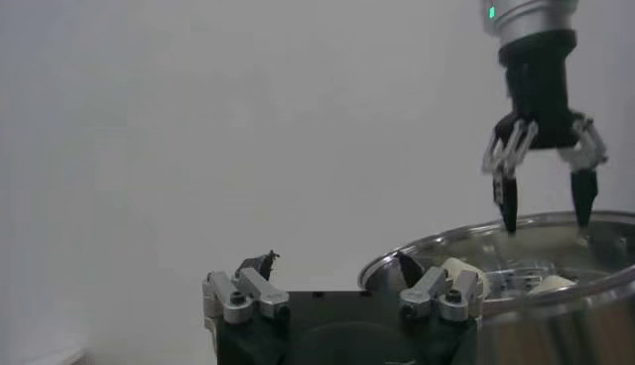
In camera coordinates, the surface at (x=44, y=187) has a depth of 69.5 centimeters.
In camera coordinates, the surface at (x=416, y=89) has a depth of 70.7 centimeters.
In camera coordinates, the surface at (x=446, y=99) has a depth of 70.7 centimeters.
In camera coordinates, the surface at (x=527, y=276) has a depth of 42.6 centimeters.
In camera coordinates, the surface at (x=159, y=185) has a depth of 69.9 centimeters.
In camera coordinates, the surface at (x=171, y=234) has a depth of 69.9 centimeters.
